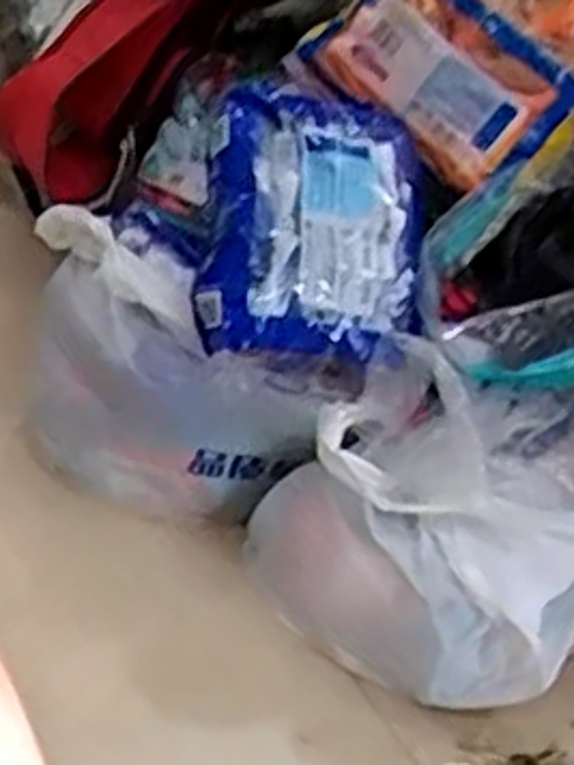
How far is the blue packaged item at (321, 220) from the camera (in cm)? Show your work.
Endpoints: (292, 86), (292, 354)
Actual size: about 22.1 cm
Size in pixels = 354 - 86 = 268 px
Focal length: about 1250 px
Depth = focal length * actual size / size in pixels = 1250 * 22.1 / 268 = 103.1 cm
